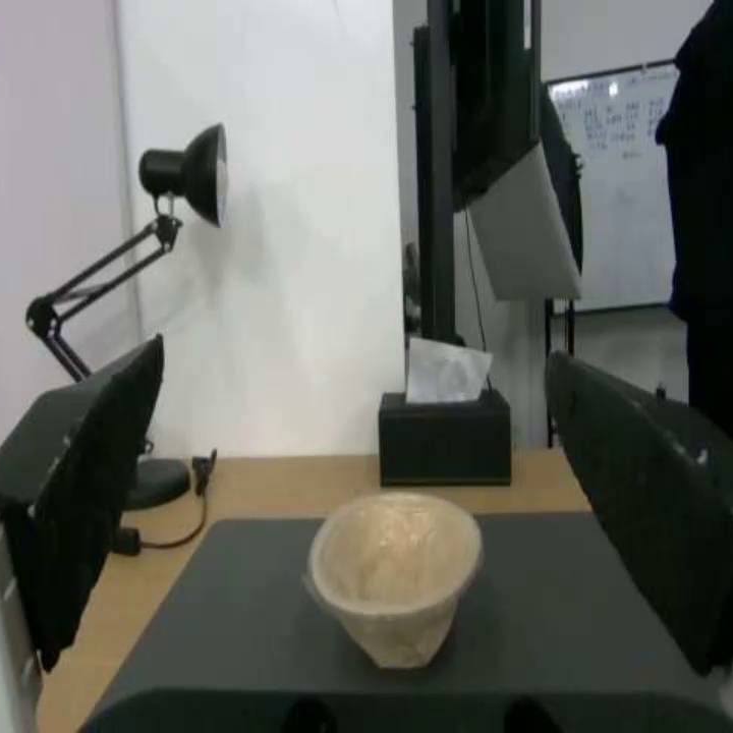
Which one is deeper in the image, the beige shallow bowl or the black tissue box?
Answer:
The black tissue box.
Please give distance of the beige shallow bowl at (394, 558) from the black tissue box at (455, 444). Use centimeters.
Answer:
About 28.5 centimetres.
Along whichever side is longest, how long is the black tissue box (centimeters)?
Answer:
About 19.8 centimetres.
